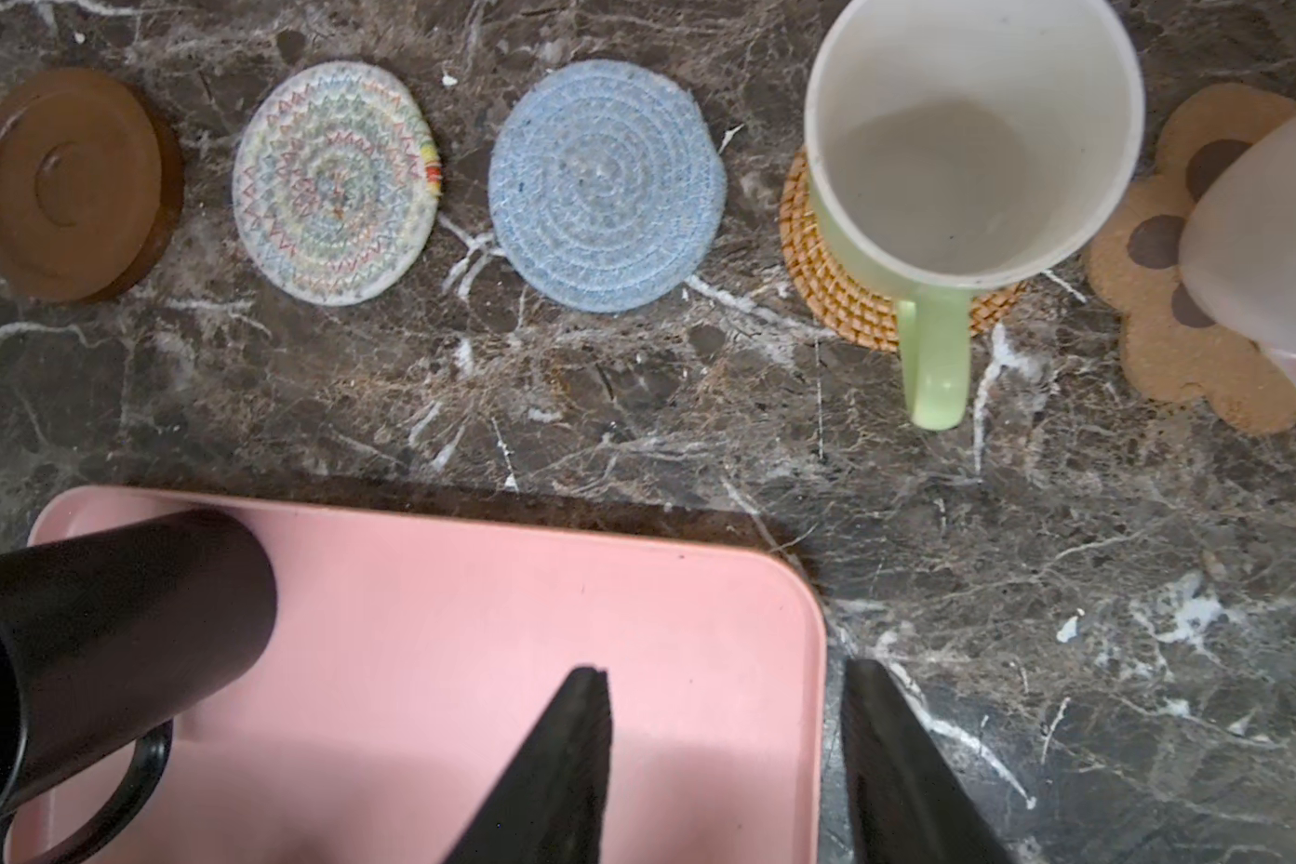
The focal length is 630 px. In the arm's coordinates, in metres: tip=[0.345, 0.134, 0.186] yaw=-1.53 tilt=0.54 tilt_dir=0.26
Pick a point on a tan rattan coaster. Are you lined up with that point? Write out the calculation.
Tan rattan coaster: pixel (854, 312)
Spot straight below the gripper: (782, 498)
Error right in the image ≈ 0.031 m
Error up in the image ≈ 0.074 m
Image right, in the arm's axes = (cos(yaw), sin(yaw)) = (cos(-1.53), sin(-1.53)) = (0.041, -0.999)
Image up, in the arm's axes = (-sin(yaw), cos(yaw)) = (0.999, 0.041)
Move = error right × image right + error up × image up = 0.031 × (0.041, -0.999) + 0.074 × (0.999, 0.041) = (0.075, -0.028) m
New position = tip + move = (0.345, 0.134) + (0.075, -0.028) = (0.420, 0.106) m
Distance to move = √(0.075² + (-0.028)²) = 0.080 m
Lined up (within 0.02 m)? 0.080 ≥ 0.02, so no
